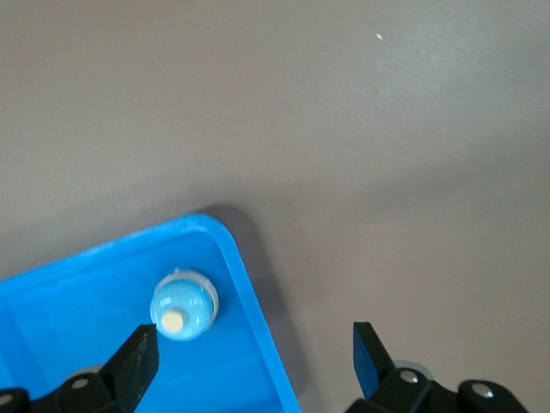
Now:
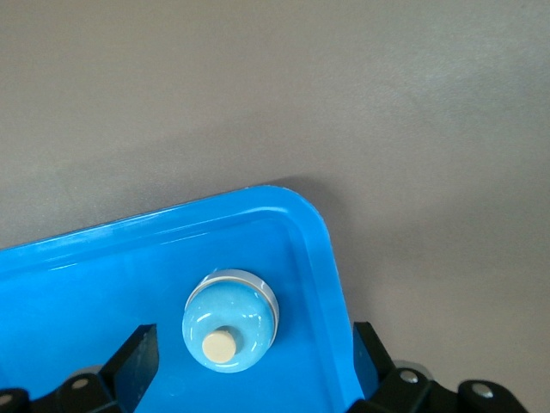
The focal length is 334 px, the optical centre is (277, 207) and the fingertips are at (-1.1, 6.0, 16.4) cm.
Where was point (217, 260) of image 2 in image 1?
[173, 264]
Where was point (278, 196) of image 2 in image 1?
[201, 221]
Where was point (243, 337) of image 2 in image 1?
[188, 314]
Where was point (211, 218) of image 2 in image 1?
[162, 237]
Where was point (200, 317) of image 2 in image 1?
[160, 303]
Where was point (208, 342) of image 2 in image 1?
[165, 318]
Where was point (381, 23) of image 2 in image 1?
[258, 99]
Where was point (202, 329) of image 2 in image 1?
[162, 310]
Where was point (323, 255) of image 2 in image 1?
[234, 259]
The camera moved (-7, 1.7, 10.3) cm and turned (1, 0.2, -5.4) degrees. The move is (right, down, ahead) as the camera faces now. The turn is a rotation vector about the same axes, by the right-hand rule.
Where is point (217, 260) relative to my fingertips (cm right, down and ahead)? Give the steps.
In image 1: (173, 264)
Lens distortion: small
With the camera's turn undone = (173, 264) rotated by (-1, -0.2, 5.4) degrees = (166, 260)
Shift in x = 166 − 217 = -51 px
Pixels from centre = 166 − 277 = -111 px
Depth = (focal length × move right − pixels from centre × move ahead) / shift = (334 × (-7) − (-111) × 10.3) / (-51) = (-2338 − (-1143.3)) / (-51) = -1194.7 / (-51) = 23.4 cm
Right of the camera = (x − centre x) × depth / focal length = (217 − 277) × 23.4 / 334 = -4.2 cm
Down from the camera = (y − centre y) × depth / focal length = (260 − 207) × 23.4 / 334 = 3.7 cm
Offset = (right, down, depth) − fingertips = (-4.2, 3.7, 23.4) − (-1.1, 6.0, 16.4) = (-3.1, -2.3, 7.0) cm
Is that point where the fingertips would close? no
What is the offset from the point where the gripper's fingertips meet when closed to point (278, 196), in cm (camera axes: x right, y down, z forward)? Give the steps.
In image 1: (201, 221)
Lens distortion: small
With the camera's turn undone = (201, 221) rotated by (-1, -0.2, 5.4) degrees = (198, 220)
Shift in x = 198 − 278 = -80 px
Pixels from centre = 198 − 277 = -79 px
Depth = (focal length × move right − pixels from centre × move ahead) / shift = (334 × (-7) − (-79) × 10.3) / (-80) = (-2338 − (-813.7)) / (-80) = -1524.3 / (-80) = 19.1 cm
Right of the camera = (x − centre x) × depth / focal length = (278 − 277) × 19.1 / 334 = 0.1 cm
Down from the camera = (y − centre y) × depth / focal length = (196 − 207) × 19.1 / 334 = -0.6 cm
Offset = (right, down, depth) − fingertips = (0.1, -0.6, 19.1) − (-1.1, 6.0, 16.4) = (1.2, -6.6, 2.7) cm
Is that point where the fingertips would close? no
